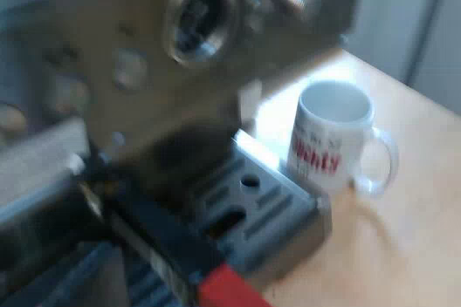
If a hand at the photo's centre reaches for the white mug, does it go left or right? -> right
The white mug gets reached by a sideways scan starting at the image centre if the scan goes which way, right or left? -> right
